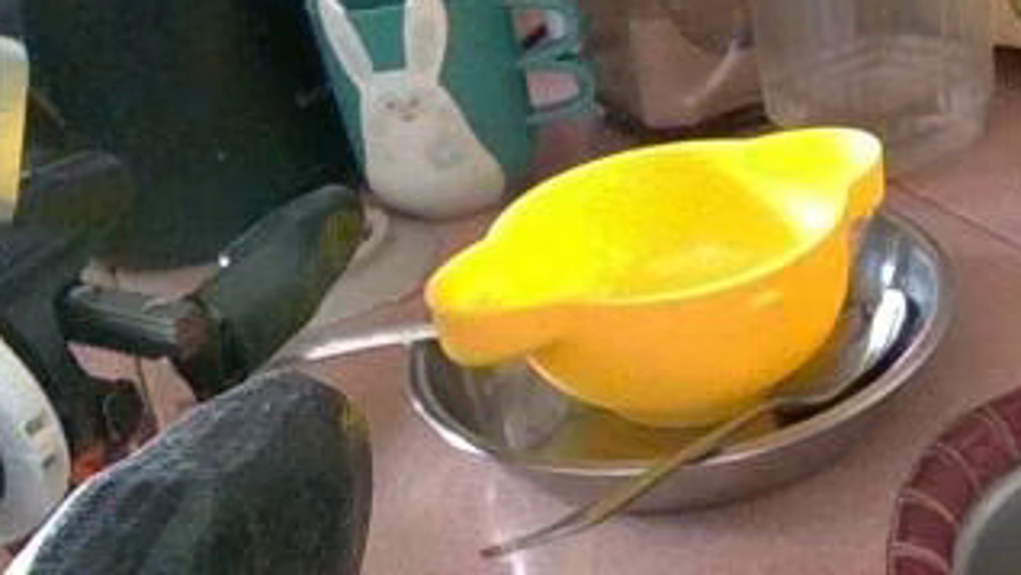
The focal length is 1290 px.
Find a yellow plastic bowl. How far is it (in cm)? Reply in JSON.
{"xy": [627, 329], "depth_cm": 34.0}
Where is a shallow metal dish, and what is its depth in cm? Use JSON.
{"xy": [499, 415], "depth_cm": 38.0}
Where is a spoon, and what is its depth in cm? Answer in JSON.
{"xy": [868, 335], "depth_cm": 37.2}
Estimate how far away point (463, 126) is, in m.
0.521
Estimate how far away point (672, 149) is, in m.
0.422
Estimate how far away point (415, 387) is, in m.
0.375
